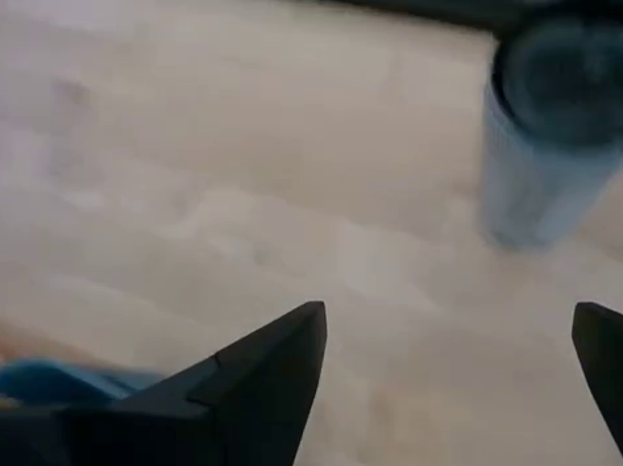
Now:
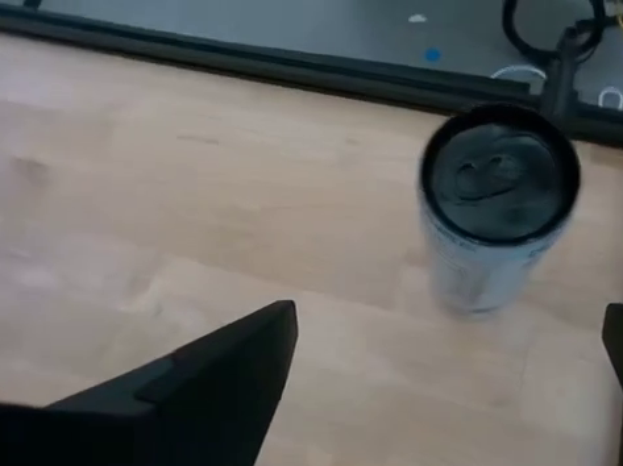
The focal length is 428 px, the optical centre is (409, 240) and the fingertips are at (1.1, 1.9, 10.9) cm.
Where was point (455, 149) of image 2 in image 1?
[531, 45]
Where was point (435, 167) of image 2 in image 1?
[508, 65]
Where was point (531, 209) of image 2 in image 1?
[615, 112]
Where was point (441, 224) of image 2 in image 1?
[514, 128]
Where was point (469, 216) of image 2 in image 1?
[545, 119]
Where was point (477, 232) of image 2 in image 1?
[554, 135]
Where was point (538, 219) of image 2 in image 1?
out of view
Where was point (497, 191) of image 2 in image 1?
[578, 92]
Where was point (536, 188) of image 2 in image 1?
out of view
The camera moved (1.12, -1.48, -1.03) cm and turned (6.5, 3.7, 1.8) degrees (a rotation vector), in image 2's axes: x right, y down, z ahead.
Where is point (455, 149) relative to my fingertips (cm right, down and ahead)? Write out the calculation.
Same point in image 1: (531, 45)
Lens distortion: small
Corrected for the turn = (531, 45) rotated by (-6.5, -3.7, -1.8) degrees = (492, 100)
Shift in y = 100 - 149 = -49 px
Pixels from centre = 100 - 240 = -140 px
Depth = (focal length · move down - pixels from centre · move ahead) / shift = (428 · (-1.48) - (-140) · (-1.03)) / (-49) = (-633.44 - 144.2) / (-49) = -777.64 / (-49) = 15.9 cm
Right of the camera = (x - centre x) · depth / focal length = (455 - 409) · 15.9 / 428 = 1.7 cm
Down from the camera = (y - centre y) · depth / focal length = (149 - 240) · 15.9 / 428 = -3.4 cm
Offset = (right, down, depth) - fingertips = (1.7, -3.4, 15.9) - (1.1, 1.9, 10.9) = (0.6, -5.3, 5.0) cm
Between the fingers? no
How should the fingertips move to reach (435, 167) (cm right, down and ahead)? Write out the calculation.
Same point in image 1: (508, 65)
Lens distortion: small
Corrected for the turn = (508, 65) rotated by (-6.5, -3.7, -1.8) degrees = (472, 119)
Shift in y = 119 - 167 = -48 px
Pixels from centre = 119 - 240 = -121 px
Depth = (focal length · move down - pixels from centre · move ahead) / shift = (428 · (-1.48) - (-121) · (-1.03)) / (-48) = (-633.44 - 124.63) / (-48) = -758.07 / (-48) = 15.8 cm
Right of the camera = (x - centre x) · depth / focal length = (435 - 409) · 15.8 / 428 = 1.0 cm
Down from the camera = (y - centre y) · depth / focal length = (167 - 240) · 15.8 / 428 = -2.7 cm
Offset = (right, down, depth) - fingertips = (1.0, -2.7, 15.8) - (1.1, 1.9, 10.9) = (-0.1, -4.6, 4.9) cm
Between the fingers? no
